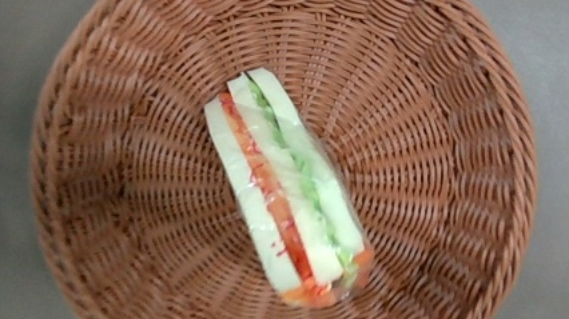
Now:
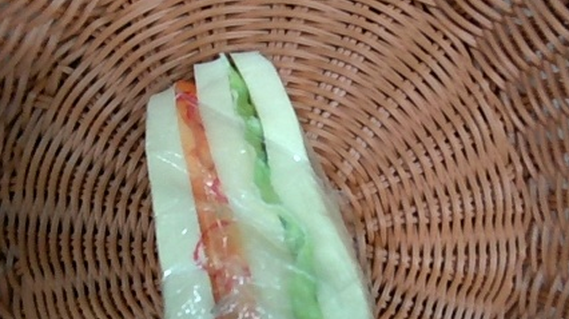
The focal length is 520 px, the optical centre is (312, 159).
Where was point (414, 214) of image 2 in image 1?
[376, 149]
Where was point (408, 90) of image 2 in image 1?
[358, 73]
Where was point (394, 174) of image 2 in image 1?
[359, 126]
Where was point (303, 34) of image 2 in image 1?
[288, 50]
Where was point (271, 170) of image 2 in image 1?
[282, 132]
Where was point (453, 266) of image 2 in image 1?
[406, 178]
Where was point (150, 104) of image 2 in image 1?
[206, 110]
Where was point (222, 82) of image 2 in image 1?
[245, 89]
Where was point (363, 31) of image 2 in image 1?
[325, 42]
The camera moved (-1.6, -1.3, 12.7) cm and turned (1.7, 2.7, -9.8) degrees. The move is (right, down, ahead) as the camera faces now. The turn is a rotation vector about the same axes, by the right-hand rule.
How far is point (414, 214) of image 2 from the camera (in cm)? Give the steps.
Match in image 1: (376, 149)
Lens distortion: small
Corrected for the turn = (376, 149) rotated by (-1.7, -2.7, 9.8) degrees = (351, 173)
Disparity in x = 351 - 414 = -63 px
Pixels from centre = 351 - 312 = 39 px
Depth = (focal length * move right - pixels from centre * move ahead) / disparity = (520 * (-1.6) - 39 * 12.7) / (-63) = (-832 - 495.3) / (-63) = -1327.3 / (-63) = 21.1 cm
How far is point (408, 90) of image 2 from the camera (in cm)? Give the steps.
Match in image 1: (358, 73)
Lens distortion: small
Corrected for the turn = (358, 73) rotated by (-1.7, -2.7, 9.8) degrees = (346, 96)
Disparity in x = 346 - 408 = -62 px
Pixels from centre = 346 - 312 = 34 px
Depth = (focal length * move right - pixels from centre * move ahead) / disparity = (520 * (-1.6) - 34 * 12.7) / (-62) = (-832 - 431.8) / (-62) = -1263.8 / (-62) = 20.4 cm
